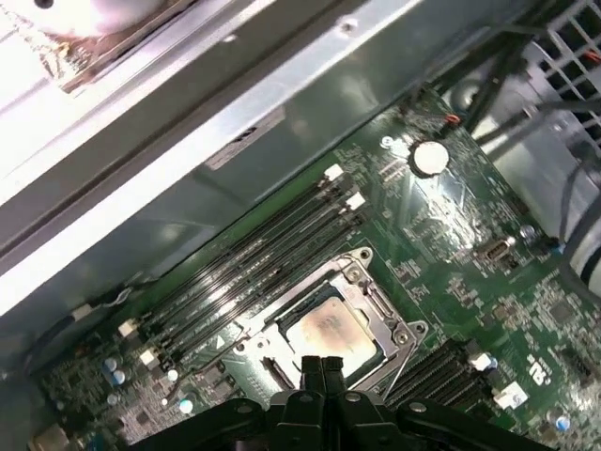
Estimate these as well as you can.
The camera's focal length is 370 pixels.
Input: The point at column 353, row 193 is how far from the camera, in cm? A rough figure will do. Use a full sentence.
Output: The distance from the camera to the point at column 353, row 193 is 22 centimetres.
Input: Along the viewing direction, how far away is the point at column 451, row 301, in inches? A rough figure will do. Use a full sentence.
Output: From the viewpoint of this photo, the point at column 451, row 301 is 9 inches away.
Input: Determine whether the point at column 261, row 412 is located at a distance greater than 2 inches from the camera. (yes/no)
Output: Yes.
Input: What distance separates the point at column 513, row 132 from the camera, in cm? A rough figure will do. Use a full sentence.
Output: From where the picture was taken, the point at column 513, row 132 is about 24 centimetres away.
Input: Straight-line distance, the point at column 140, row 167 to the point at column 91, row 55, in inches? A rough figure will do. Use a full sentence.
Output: The real-world distance between the point at column 140, row 167 and the point at column 91, row 55 is approximately 9 inches.
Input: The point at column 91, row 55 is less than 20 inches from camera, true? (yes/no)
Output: Yes.
